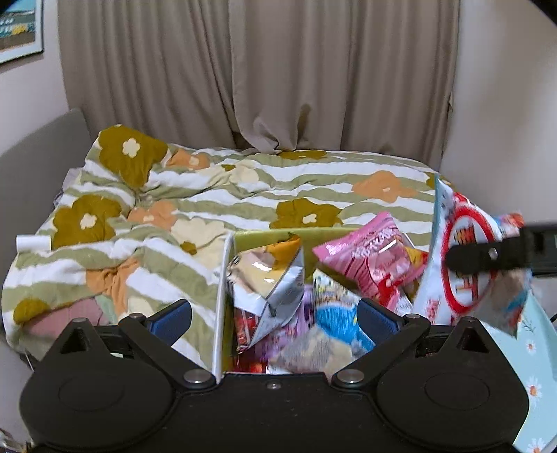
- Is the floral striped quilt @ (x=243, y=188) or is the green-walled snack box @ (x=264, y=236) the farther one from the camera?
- The floral striped quilt
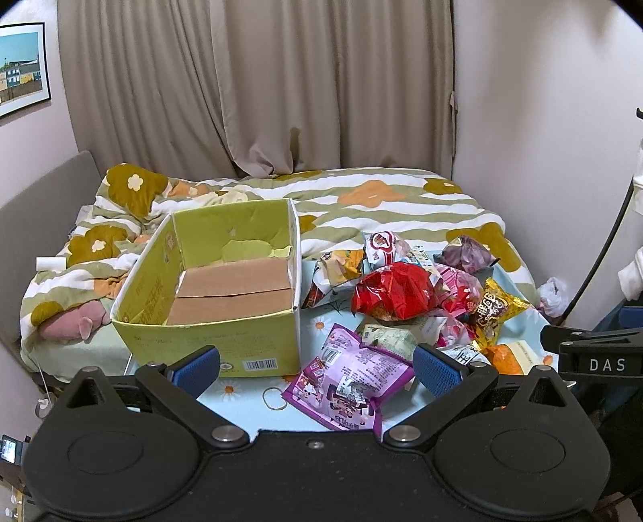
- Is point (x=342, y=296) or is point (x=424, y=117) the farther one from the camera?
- Point (x=424, y=117)
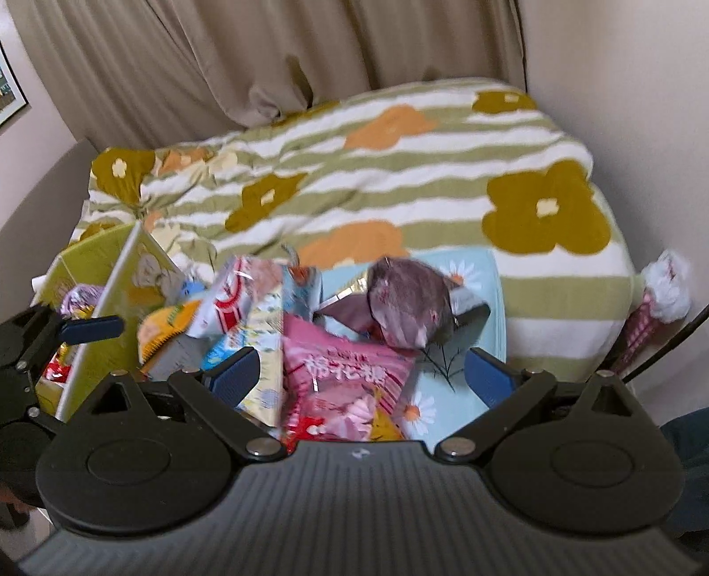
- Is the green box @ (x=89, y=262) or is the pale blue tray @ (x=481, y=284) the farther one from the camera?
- The green box
